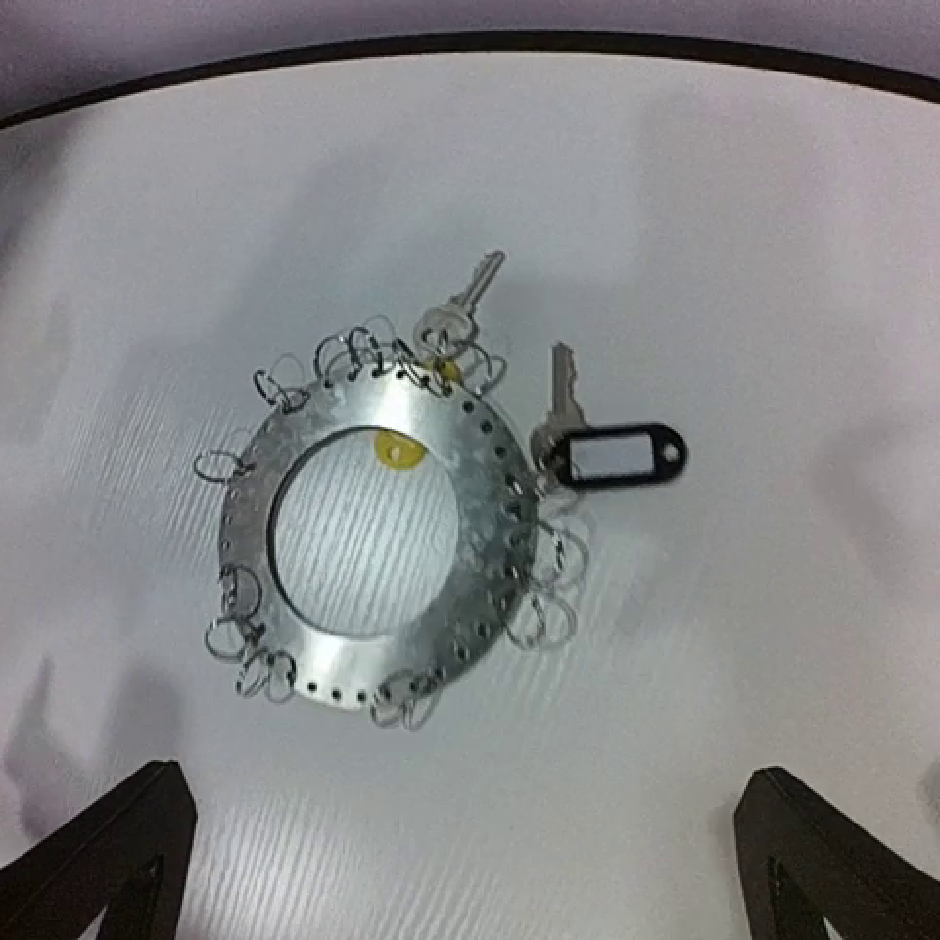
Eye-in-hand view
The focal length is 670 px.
Suppose I rotate this shot 90° counterclockwise to make it portrait. Will the silver key near (564,420) sit lower or higher in the frame than the yellow tag near (398,451)?
A. lower
B. higher
Answer: B. higher
If you flipped this picture across its vertical axis, on which side of the silver key near (564,420) would the yellow tag near (398,451) be: right or left?
A. left
B. right
Answer: B. right
